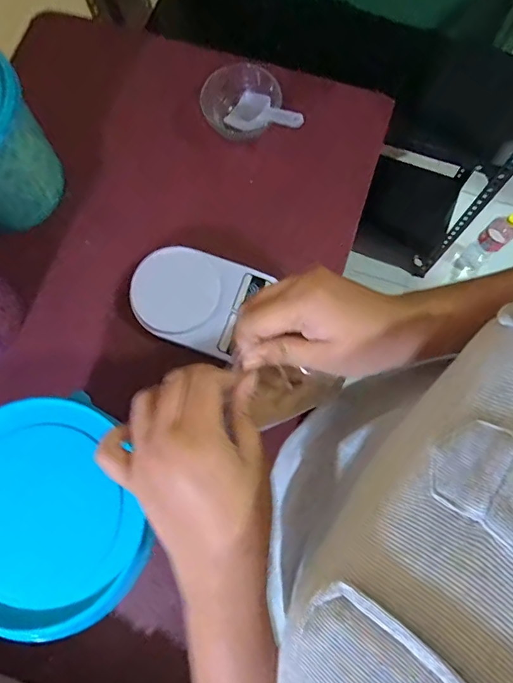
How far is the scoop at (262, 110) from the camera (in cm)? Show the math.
Edge pixels: (232, 108), (301, 126)
Actual size ≈ 11.0 cm
Size in the image = sqrt((301 - 232)^2 + (126 - 108)^2) = 71 px
Focal length ≈ 440 px
Depth = focal length * actual size / size in the image = 440 * 11.0 / 71 = 68.2 cm
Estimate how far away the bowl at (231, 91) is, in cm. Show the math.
Edge pixels: (199, 101), (282, 101)
Actual size ≈ 12.8 cm
Size in the image = 282 - 199 = 83 px
Depth = focal length * actual size / size in the image = 440 * 12.8 / 83 = 67.9 cm
